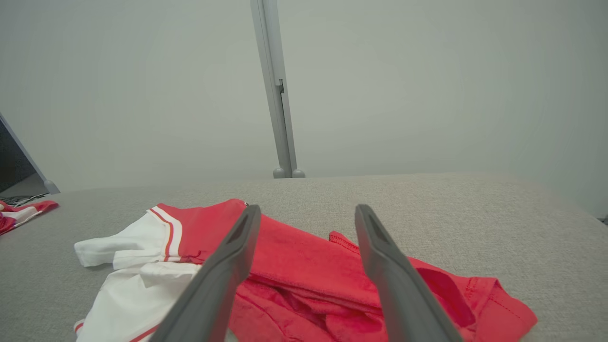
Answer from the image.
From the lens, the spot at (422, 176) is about 405 mm away.
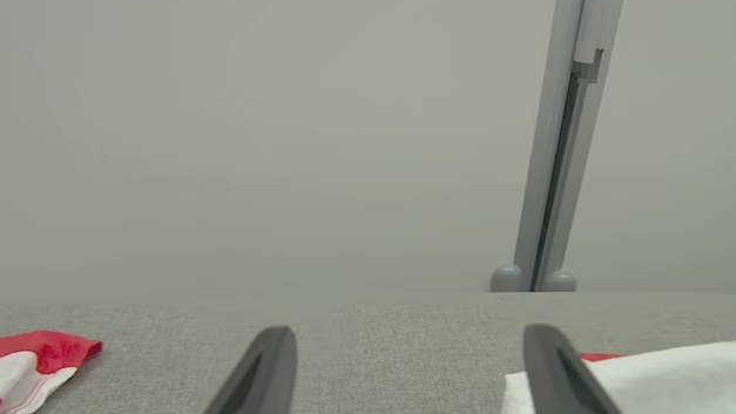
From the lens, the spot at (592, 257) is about 717 mm away.
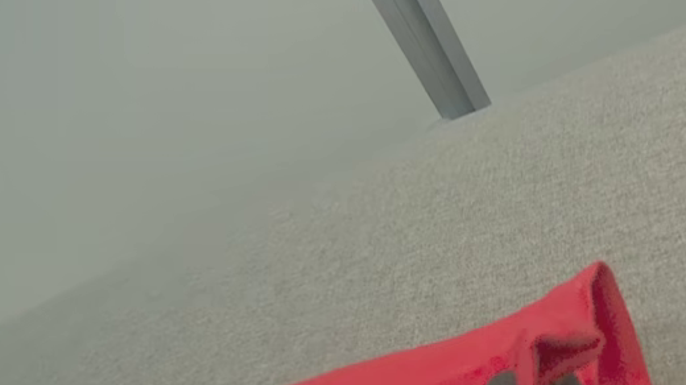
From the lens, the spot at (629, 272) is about 171 mm away.
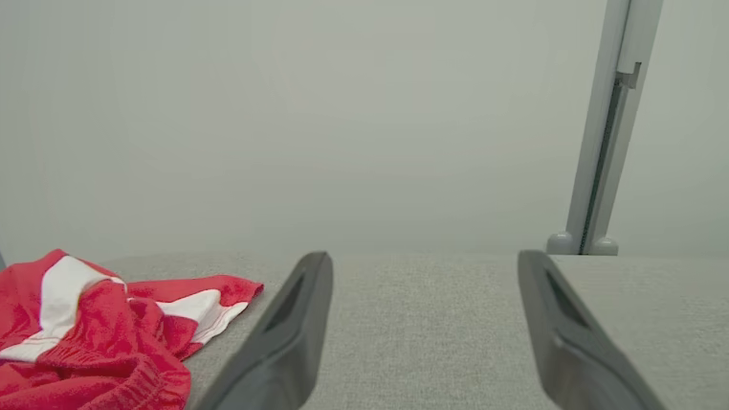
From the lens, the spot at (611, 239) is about 698 mm away.
